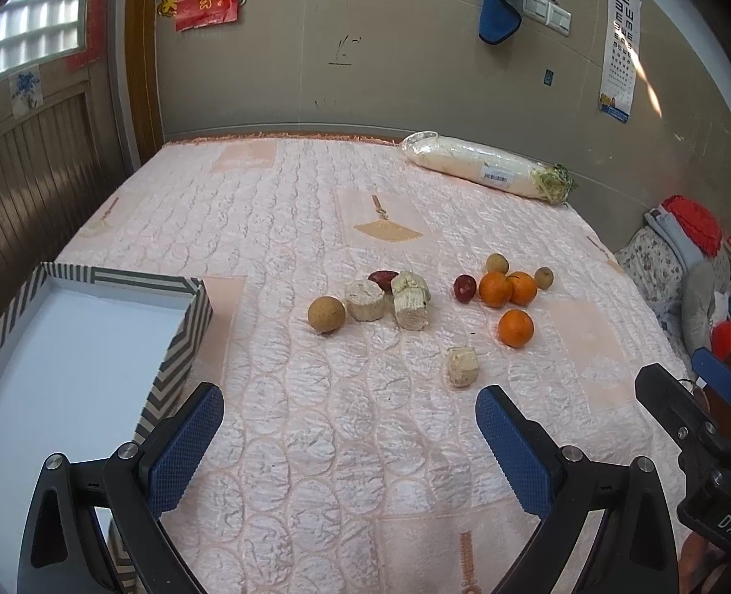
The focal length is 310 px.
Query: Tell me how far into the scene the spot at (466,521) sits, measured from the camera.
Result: 14.0 centimeters.
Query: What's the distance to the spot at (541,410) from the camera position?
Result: 20.0 centimeters.
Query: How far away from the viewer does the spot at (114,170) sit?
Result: 48.1 centimeters.
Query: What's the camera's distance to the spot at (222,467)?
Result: 14.5 centimeters.
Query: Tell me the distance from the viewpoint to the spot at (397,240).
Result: 32.8 centimeters.
